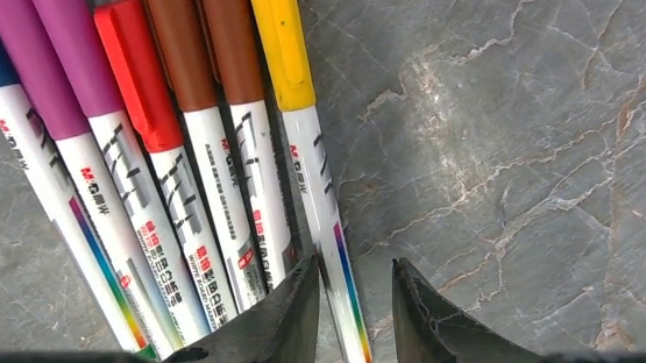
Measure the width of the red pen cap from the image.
1.2cm
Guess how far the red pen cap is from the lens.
11.6cm
